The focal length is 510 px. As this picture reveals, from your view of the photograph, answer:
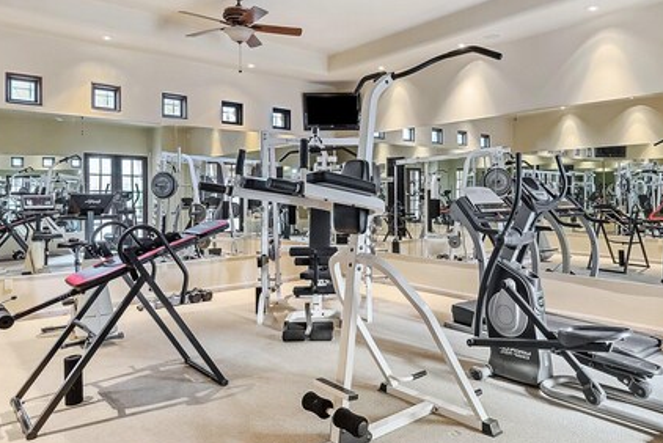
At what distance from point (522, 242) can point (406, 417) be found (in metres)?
1.37

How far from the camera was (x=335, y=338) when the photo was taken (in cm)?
454

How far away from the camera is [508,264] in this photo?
3216 mm

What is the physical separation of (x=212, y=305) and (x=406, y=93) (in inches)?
147

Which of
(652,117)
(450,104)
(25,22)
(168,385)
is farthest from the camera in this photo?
(450,104)

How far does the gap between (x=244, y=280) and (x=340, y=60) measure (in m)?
3.35

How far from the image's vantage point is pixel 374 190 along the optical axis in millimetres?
2589

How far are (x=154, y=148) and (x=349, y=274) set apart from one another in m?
4.66

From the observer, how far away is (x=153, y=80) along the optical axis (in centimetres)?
647

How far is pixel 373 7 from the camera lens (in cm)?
543

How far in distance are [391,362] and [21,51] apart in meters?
5.05

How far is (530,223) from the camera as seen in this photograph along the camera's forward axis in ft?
11.1

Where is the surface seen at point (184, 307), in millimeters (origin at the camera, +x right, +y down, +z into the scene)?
(-1573, 921, 5757)

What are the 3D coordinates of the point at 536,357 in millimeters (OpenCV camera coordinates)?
(1321, 871, 3181)

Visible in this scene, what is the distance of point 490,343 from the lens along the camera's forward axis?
3.04 meters

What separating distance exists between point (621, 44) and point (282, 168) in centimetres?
466

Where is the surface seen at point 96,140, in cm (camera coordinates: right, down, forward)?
(-270, -95, 615)

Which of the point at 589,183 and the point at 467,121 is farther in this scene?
the point at 467,121

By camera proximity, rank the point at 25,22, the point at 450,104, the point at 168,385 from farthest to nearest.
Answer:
the point at 450,104 > the point at 25,22 > the point at 168,385

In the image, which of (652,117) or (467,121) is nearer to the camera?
(652,117)

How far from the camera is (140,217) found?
21.2 ft

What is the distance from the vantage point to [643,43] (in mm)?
4393

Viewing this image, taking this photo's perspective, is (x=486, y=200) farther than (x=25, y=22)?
No
